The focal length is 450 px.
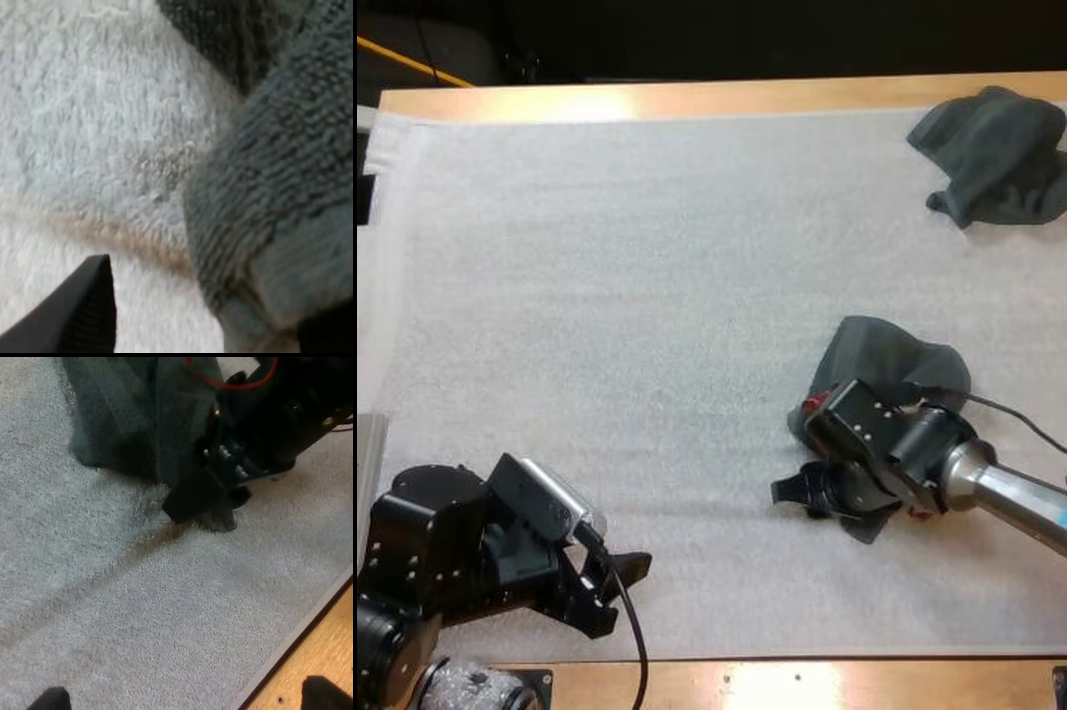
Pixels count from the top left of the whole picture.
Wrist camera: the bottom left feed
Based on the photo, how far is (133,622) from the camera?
0.324 metres

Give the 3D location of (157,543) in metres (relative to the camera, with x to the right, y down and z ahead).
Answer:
(-0.015, 0.008, 0.358)

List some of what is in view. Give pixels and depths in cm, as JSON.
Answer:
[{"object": "towel", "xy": [118, 423], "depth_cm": 34.0}]

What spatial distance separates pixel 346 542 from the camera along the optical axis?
1.423ft

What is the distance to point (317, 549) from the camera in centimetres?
41.7

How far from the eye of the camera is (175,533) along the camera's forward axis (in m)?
0.368

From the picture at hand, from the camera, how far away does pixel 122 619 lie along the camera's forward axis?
1.056 feet

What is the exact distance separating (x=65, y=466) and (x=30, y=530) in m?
0.063

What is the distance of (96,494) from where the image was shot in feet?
1.166

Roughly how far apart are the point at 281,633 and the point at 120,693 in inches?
5.55

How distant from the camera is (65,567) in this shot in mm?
322

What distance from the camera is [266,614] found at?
0.368 metres

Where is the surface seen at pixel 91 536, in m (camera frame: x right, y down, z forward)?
(-0.065, 0.003, 0.339)

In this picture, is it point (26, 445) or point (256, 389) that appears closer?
point (256, 389)

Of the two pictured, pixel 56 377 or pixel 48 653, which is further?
pixel 56 377

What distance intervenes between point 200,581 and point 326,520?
15.5 cm
